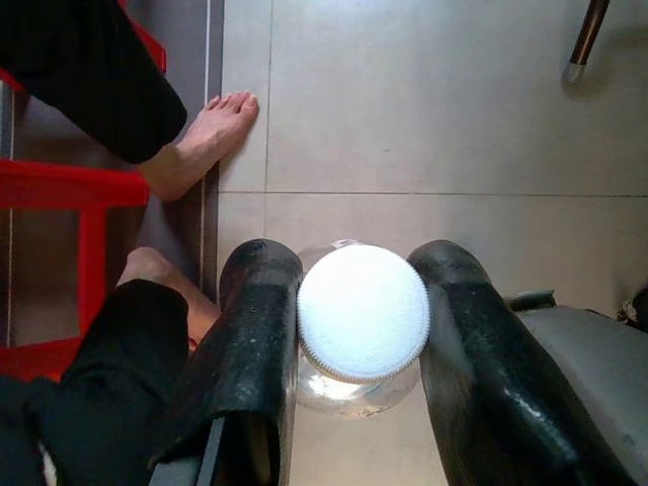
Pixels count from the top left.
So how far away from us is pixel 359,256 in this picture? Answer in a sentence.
It's 87 mm away.
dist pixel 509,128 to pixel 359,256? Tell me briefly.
Estimated: 626 mm.
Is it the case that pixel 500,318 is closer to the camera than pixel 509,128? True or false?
true
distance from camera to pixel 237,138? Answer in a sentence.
Its depth is about 681 mm.
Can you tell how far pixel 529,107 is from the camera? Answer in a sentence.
It's 619 mm away.
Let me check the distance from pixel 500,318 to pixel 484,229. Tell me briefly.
About 602 mm apart.
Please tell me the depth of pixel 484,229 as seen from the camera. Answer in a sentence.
That's 630 mm.
